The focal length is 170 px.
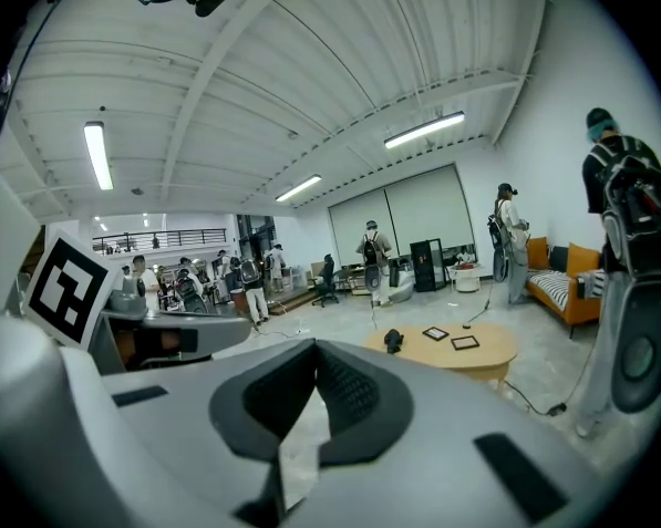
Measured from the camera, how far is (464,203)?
9.885 feet

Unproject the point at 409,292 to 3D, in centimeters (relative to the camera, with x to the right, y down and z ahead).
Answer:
(151.3, 55.5, 305.6)

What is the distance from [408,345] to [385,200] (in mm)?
3736

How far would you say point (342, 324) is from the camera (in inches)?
100.57

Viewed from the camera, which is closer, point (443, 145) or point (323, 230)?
point (443, 145)

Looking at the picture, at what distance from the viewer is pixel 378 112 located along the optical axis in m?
1.70

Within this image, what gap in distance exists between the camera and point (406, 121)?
76.64 inches

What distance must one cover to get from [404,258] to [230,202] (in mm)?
4346

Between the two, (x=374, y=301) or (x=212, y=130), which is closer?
(x=212, y=130)

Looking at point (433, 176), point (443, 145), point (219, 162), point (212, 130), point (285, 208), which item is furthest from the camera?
point (285, 208)

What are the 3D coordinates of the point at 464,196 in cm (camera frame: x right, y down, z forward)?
(290.8, -143.1, 295.5)

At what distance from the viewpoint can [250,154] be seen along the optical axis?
2.07 metres

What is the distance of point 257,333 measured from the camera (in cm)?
267.2

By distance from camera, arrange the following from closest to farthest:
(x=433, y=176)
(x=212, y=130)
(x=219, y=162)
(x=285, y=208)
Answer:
(x=212, y=130) < (x=219, y=162) < (x=433, y=176) < (x=285, y=208)

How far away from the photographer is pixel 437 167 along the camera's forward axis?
308.7 centimetres

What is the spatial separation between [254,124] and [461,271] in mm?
3869

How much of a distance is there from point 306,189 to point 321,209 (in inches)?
34.94

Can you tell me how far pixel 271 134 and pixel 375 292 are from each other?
303.6 centimetres

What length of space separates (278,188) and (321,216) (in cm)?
166.9

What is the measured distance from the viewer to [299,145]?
220.4 centimetres

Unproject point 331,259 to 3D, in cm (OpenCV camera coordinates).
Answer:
(2.4, -9.9, 373.3)

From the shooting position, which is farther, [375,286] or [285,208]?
[285,208]

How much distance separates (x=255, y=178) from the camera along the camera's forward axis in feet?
9.09
